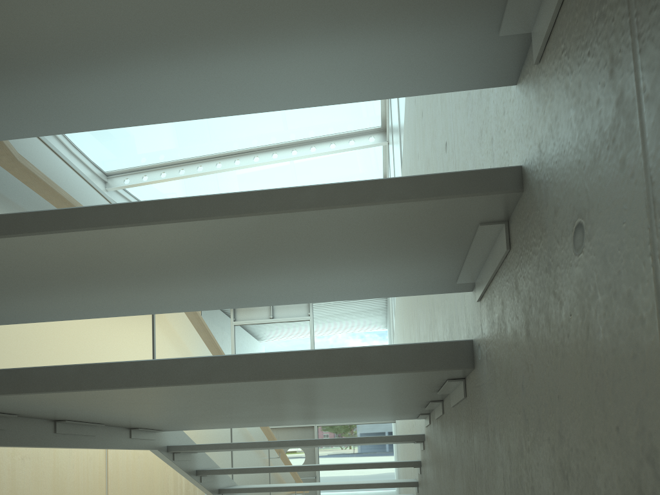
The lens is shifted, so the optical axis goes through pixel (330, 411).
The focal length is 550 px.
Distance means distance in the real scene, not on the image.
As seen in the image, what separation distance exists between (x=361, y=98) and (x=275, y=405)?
124cm

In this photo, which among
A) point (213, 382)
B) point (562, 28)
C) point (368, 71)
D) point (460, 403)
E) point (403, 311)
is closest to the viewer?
point (562, 28)

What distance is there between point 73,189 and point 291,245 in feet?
6.40

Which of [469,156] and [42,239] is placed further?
[469,156]

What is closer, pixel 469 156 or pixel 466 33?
pixel 466 33

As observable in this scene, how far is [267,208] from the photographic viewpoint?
2.68 ft

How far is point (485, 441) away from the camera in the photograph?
1189 mm

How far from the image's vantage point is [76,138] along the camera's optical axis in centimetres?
769

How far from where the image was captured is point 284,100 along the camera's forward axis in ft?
2.62

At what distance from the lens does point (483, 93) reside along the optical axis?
102cm

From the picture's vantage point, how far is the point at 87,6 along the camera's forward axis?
0.62 metres

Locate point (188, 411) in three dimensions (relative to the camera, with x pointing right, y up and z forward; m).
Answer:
(-0.52, 0.00, 2.02)

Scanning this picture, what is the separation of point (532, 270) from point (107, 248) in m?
0.68

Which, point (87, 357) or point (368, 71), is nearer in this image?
point (368, 71)

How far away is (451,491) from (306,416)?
2.79 ft

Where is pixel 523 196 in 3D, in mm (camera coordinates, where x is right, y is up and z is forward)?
(276, 307, 783)

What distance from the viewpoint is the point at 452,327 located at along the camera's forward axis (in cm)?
163

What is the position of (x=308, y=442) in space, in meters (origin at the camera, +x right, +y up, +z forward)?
(-0.12, -0.18, 3.16)

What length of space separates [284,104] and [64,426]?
5.94 ft

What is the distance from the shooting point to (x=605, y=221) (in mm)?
505

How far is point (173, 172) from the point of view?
8.63 m

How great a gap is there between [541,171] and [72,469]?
822 centimetres

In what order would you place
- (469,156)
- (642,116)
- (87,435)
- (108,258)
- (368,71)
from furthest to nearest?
(87,435), (469,156), (108,258), (368,71), (642,116)
